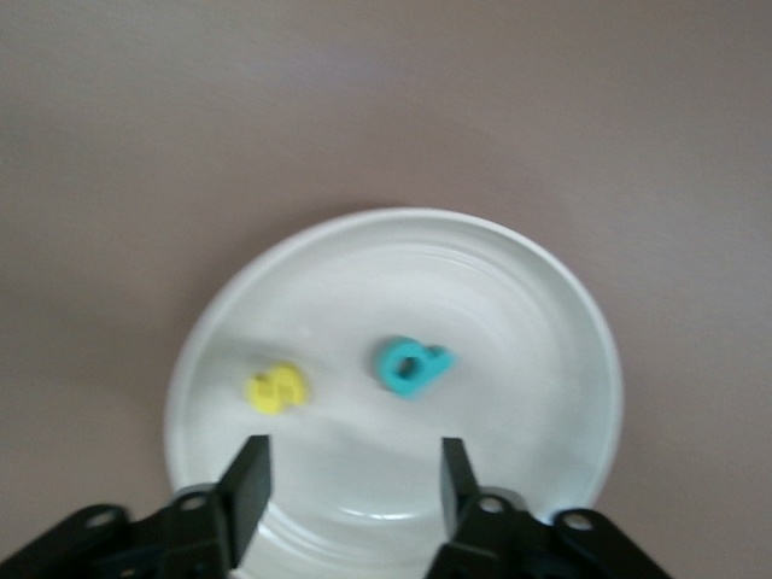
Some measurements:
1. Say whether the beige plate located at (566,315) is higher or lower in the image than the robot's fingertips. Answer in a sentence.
In the image, the beige plate located at (566,315) appears higher than the robot's fingertips.
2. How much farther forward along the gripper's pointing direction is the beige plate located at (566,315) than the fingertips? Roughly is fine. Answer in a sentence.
The gripper's remaining advance to be level with the beige plate located at (566,315) is 2 inches.
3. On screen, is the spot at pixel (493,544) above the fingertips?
No.
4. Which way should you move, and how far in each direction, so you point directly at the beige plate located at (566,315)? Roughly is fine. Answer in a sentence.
Before approaching the beige plate located at (566,315), the arm must first move 4 inches right and 2 inches up.
